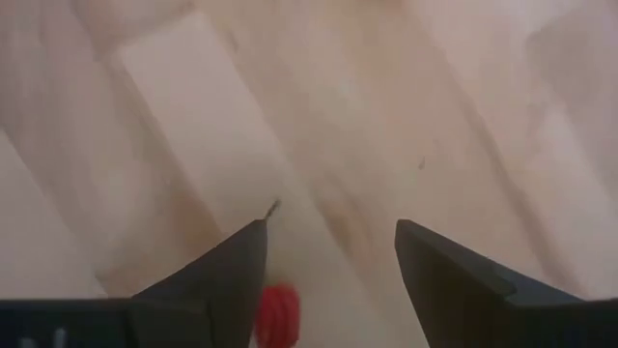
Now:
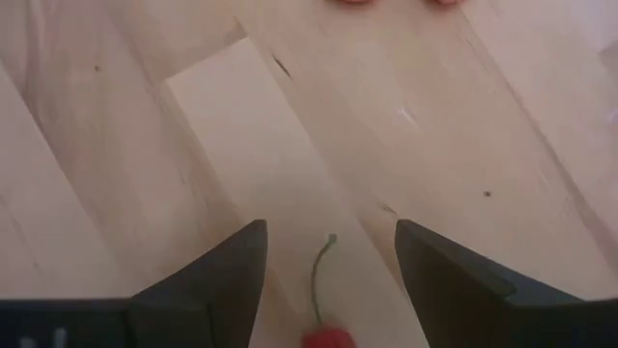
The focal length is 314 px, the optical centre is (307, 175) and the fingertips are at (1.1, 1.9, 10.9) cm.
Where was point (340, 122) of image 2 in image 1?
[293, 101]
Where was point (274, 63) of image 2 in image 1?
[229, 40]
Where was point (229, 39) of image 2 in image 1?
[182, 12]
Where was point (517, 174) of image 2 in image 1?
[449, 149]
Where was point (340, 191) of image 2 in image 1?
[293, 166]
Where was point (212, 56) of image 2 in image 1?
[165, 29]
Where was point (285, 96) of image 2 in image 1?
[239, 73]
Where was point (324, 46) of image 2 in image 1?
[277, 25]
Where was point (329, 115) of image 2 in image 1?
[283, 94]
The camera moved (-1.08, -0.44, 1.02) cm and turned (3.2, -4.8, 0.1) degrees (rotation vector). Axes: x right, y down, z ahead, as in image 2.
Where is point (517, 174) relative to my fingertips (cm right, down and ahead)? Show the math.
Same point in image 1: (449, 149)
Lens distortion: small
With the camera's turn undone = (449, 149) rotated by (-3.2, 4.8, -0.1) degrees = (481, 166)
Shift in x = 481 - 517 = -36 px
Pixels from centre = 481 - 307 = 174 px
Depth = (focal length * move right - pixels from centre * move ahead) / shift = (314 * (-1.08) - 174 * 1.02) / (-36) = (-339.12 - 177.48) / (-36) = -516.6 / (-36) = 14.4 cm
Right of the camera = (x - centre x) * depth / focal length = (517 - 307) * 14.4 / 314 = 9.6 cm
Down from the camera = (y - centre y) * depth / focal length = (174 - 175) * 14.4 / 314 = 0.0 cm
Offset = (right, down, depth) - fingertips = (9.6, 0.0, 14.4) - (1.1, 1.9, 10.9) = (8.5, -1.9, 3.5) cm
Would the fingertips close on that exact spot? no
